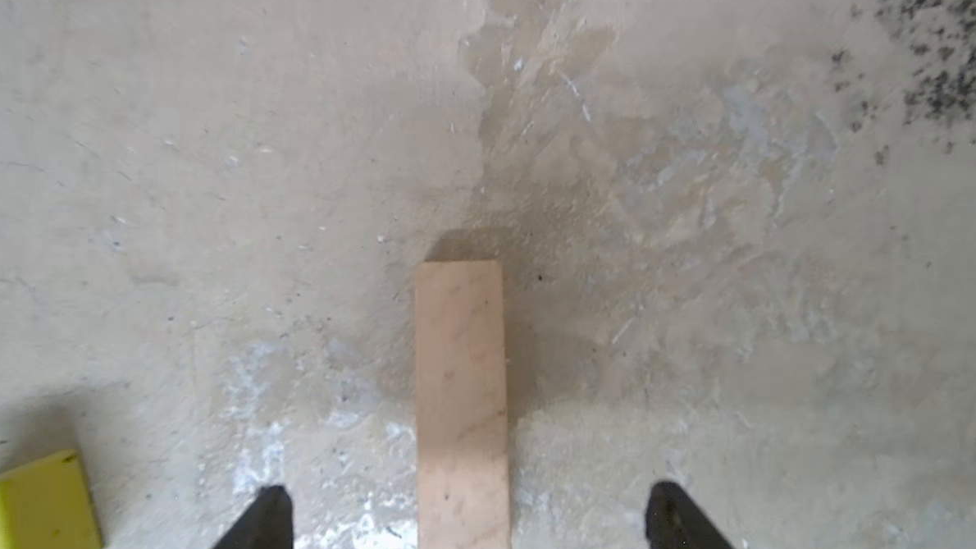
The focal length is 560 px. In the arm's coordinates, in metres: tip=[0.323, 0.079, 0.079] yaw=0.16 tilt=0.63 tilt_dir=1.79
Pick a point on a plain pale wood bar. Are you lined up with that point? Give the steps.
Plain pale wood bar: pixel (462, 413)
Where the gripper would land if lowered vertically: (469, 442)
Gap right in the image ≈ -0.002 m
Gap up in the image ≈ 0.007 m
Image right, in the arm's axes = (cos(yaw), sin(yaw)) = (cos(0.16), sin(0.16)) = (0.987, 0.159)
Image up, in the arm's axes = (-sin(yaw), cos(yaw)) = (-0.159, 0.987)
Move = gap right × image right + gap up × image up = -0.002 × (0.987, 0.159) + 0.007 × (-0.159, 0.987) = (-0.003, 0.007) m
Goal = tip + move = (0.323, 0.079) + (-0.003, 0.007) = (0.320, 0.086) m
Distance to move = √((-0.003)² + 0.007²) = 0.008 m
Lined up (within 0.02 m)? 0.008 < 0.02, so yes
